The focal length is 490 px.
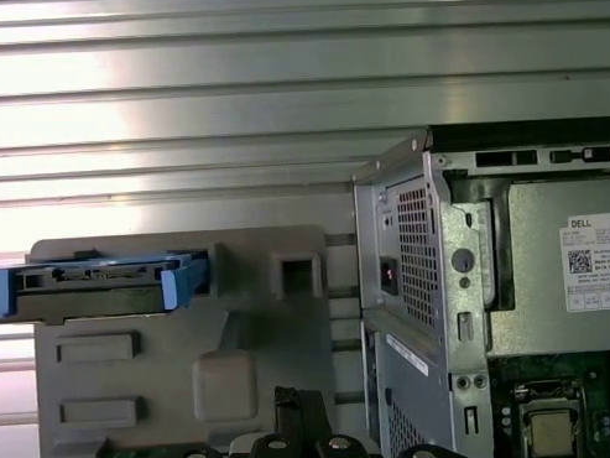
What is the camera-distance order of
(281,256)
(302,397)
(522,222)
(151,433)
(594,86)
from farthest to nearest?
(594,86) > (151,433) > (281,256) > (522,222) > (302,397)

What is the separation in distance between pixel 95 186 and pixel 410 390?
26.1 centimetres

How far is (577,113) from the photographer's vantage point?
1.296 feet

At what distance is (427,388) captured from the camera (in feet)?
0.75

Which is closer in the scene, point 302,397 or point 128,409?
point 302,397

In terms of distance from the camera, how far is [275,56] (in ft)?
1.22

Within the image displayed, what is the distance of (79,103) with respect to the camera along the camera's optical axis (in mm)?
357

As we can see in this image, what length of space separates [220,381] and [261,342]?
142 mm

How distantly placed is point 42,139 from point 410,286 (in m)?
0.29

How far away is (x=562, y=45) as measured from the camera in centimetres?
39.5

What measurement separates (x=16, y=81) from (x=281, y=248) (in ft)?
0.78

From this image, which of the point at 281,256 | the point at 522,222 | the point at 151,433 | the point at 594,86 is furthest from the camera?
the point at 594,86

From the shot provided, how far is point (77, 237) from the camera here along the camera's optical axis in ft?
1.16

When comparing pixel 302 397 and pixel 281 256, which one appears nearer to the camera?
pixel 302 397

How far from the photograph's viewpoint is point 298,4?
1.228ft

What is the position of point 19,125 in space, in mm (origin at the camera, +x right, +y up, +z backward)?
(-217, 78, -353)

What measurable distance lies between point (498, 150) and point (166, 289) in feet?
0.49

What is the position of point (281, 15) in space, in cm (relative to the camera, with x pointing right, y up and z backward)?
(-1.8, 16.5, -37.3)

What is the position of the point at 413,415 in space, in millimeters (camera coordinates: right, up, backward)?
(55, -94, -254)

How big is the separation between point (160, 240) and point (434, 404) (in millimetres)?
225

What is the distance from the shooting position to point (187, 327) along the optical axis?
357 millimetres

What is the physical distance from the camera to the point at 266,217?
369mm

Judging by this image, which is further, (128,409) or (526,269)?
(128,409)
